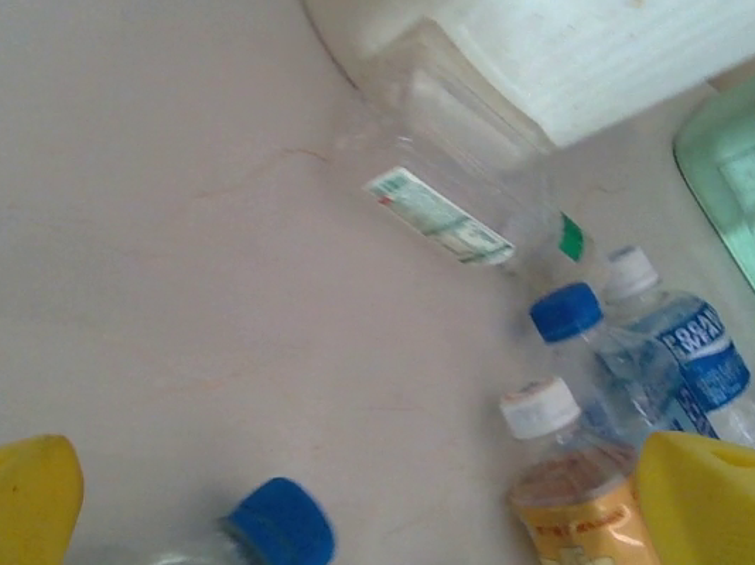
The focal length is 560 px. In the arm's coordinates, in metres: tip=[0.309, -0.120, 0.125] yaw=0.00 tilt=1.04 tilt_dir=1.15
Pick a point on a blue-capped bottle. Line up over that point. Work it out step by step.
Blue-capped bottle: at (274, 537)
Spot straight below the gripper: (160, 493)
Gap right in the image ≈ 0.021 m
Gap up in the image ≈ -0.012 m
Image right, in the arm's axes = (cos(yaw), sin(yaw)) = (cos(0.00), sin(0.00)) = (1.000, 0.000)
Image up, in the arm's axes = (-sin(yaw), cos(yaw)) = (0.000, 1.000)
Move = gap right · image right + gap up · image up = 0.021 · (1.000, 0.000) + (-0.012) · (0.000, 1.000) = (0.021, -0.012) m
Target = tip + move = (0.309, -0.120) + (0.021, -0.012) = (0.330, -0.132) m
Distance to move = √(0.021² + (-0.012)²) = 0.024 m
Lined up to begin with (within 0.02 m)? 0.024 ≥ 0.02, so no
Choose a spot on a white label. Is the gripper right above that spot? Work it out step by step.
White label: at (439, 208)
Spot straight below the gripper: (160, 493)
Gap right in the image ≈ 0.092 m
Gap up in the image ≈ 0.115 m
Image right, in the arm's axes = (cos(yaw), sin(yaw)) = (cos(0.00), sin(0.00)) = (1.000, 0.000)
Image up, in the arm's axes = (-sin(yaw), cos(yaw)) = (0.000, 1.000)
Move = gap right · image right + gap up · image up = 0.092 · (1.000, 0.000) + 0.115 · (0.000, 1.000) = (0.092, 0.115) m
Target = tip + move = (0.309, -0.120) + (0.092, 0.115) = (0.401, -0.005) m
Distance to move = √(0.092² + 0.115²) = 0.147 m
Lined up (within 0.02 m)? 0.147 ≥ 0.02, so no
